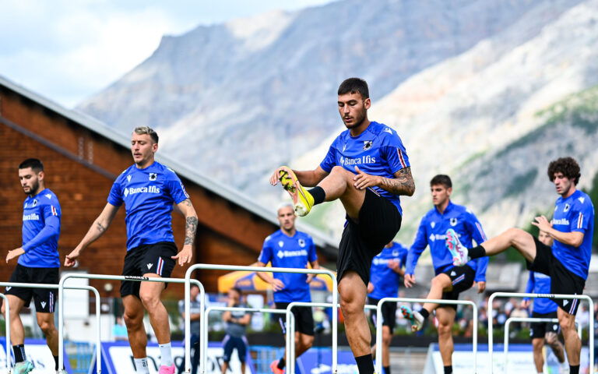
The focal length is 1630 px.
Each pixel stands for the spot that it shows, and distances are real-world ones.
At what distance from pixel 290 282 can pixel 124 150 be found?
91.9 feet

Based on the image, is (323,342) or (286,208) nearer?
(286,208)

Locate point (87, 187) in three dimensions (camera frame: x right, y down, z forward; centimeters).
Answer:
(-663, 1, 5112)

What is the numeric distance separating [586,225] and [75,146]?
34464 millimetres

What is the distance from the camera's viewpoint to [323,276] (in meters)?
37.5

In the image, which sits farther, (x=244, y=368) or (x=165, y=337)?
(x=244, y=368)

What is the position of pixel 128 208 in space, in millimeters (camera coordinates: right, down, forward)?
(-1803, 226, 17203)

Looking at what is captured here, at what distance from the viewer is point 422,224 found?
2181cm

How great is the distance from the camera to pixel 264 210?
49.2 metres

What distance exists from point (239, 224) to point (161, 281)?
112 feet

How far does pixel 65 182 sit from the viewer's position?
51.2 metres

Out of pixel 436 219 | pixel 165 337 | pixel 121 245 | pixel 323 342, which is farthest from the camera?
pixel 121 245

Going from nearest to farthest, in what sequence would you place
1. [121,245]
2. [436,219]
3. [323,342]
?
1. [436,219]
2. [323,342]
3. [121,245]

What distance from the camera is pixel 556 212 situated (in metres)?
19.5

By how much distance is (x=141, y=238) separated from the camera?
1670 cm

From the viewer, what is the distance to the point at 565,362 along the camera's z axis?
24.7 m

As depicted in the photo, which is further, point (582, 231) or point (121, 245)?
point (121, 245)

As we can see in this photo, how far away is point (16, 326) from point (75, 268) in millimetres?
33206

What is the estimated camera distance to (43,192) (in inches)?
784

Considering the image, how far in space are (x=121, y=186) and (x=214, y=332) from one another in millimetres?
23077

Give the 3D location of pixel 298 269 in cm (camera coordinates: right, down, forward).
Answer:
(0, 74, 1457)

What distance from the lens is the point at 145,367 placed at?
656 inches

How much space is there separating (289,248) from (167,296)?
24539 millimetres
